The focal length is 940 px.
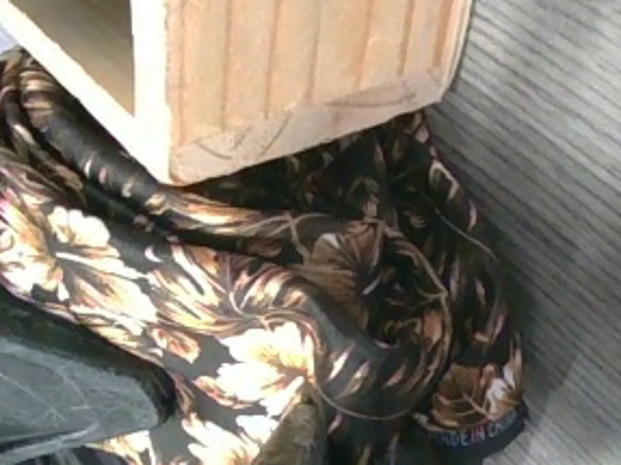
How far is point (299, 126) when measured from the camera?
0.123 metres

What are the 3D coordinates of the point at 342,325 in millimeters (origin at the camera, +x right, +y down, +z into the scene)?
(4, 12, 123)

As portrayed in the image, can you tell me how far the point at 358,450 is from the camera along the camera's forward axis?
4.77 inches

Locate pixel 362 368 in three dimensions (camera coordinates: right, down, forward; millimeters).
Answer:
(7, 18, 121)

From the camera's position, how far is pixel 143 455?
6.64 inches

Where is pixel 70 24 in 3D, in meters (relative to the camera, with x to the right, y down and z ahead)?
(-0.033, -0.028, 0.134)

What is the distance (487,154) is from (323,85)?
3.1cm

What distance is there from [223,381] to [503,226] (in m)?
0.049

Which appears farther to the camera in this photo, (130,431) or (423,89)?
(130,431)

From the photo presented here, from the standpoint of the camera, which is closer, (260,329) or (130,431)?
(260,329)

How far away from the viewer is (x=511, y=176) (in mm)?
137

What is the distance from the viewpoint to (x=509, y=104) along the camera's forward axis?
13.3 cm

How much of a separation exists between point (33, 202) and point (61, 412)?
0.040m

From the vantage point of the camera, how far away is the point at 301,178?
0.468 ft

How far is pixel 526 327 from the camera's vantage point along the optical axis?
0.473 feet

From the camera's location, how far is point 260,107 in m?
0.117

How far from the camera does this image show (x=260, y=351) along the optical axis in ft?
0.440

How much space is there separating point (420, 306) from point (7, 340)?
6.8cm

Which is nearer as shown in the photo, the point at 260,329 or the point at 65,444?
the point at 260,329
